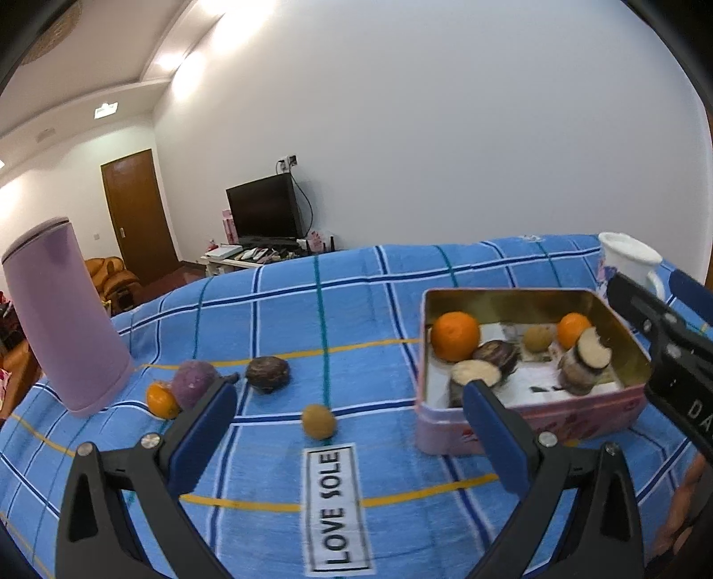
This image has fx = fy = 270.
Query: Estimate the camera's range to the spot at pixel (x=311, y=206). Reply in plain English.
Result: Its depth is about 165.8 centimetres.
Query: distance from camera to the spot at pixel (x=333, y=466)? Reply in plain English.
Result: Roughly 15.9 centimetres.
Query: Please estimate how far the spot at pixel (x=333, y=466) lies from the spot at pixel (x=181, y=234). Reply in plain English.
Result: Around 421.9 centimetres.
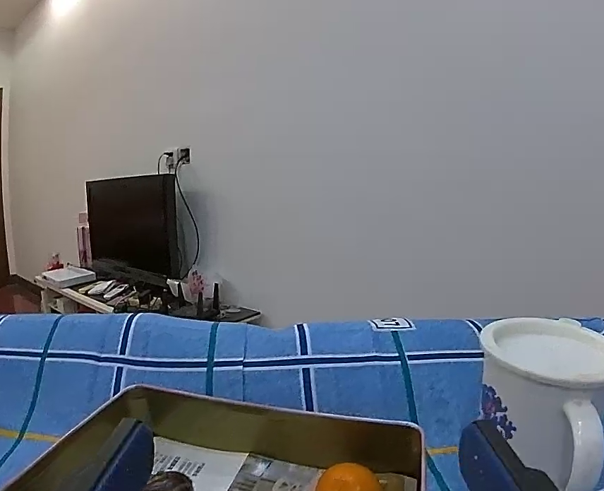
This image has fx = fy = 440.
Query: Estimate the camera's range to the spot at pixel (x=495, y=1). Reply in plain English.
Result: Its depth is about 100.8 centimetres.
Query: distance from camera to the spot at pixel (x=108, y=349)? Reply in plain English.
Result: Roughly 33.7 centimetres.
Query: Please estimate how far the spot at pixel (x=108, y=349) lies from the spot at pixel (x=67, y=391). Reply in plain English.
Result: Around 5.2 centimetres.
